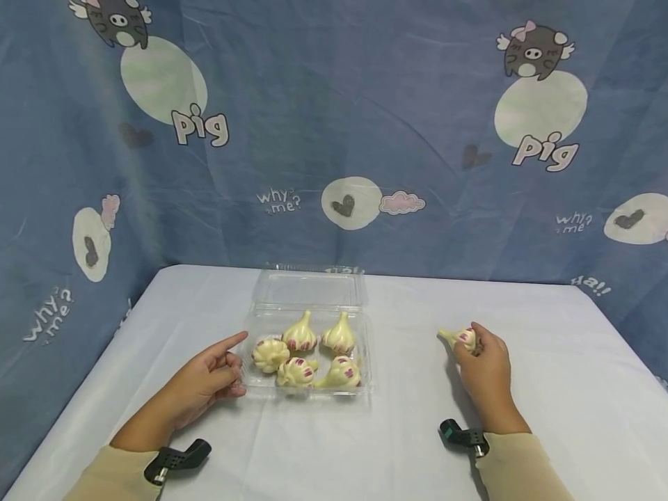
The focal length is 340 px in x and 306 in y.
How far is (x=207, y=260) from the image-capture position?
0.773m

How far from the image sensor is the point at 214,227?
722 mm

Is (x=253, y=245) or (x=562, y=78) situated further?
(x=253, y=245)

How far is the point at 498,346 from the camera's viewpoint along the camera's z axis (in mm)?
545

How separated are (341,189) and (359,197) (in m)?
0.042

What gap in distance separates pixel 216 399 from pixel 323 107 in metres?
0.537

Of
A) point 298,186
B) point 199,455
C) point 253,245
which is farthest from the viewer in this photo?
point 253,245

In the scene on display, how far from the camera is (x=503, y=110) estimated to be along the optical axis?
561 mm

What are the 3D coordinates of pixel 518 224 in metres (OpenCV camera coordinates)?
(0.383, -0.061, 0.693)

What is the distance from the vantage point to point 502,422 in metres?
0.457

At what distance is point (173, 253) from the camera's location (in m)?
0.757

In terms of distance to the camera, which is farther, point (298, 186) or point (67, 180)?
point (298, 186)

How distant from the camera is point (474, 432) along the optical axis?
47.8 centimetres

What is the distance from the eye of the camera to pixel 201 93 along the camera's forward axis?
54.7 centimetres

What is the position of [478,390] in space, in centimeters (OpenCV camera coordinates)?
(21.5, 23.1, 49.6)

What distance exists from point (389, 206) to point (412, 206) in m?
0.049

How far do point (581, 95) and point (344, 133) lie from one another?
371 mm

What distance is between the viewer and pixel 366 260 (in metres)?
0.779

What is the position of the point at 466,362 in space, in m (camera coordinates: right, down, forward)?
(0.215, 0.202, 0.544)

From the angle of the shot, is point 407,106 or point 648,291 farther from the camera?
point 648,291

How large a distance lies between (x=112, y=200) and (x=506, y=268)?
826mm

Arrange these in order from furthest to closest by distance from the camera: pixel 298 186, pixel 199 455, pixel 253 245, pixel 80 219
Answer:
pixel 253 245
pixel 298 186
pixel 80 219
pixel 199 455

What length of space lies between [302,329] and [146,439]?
0.874ft
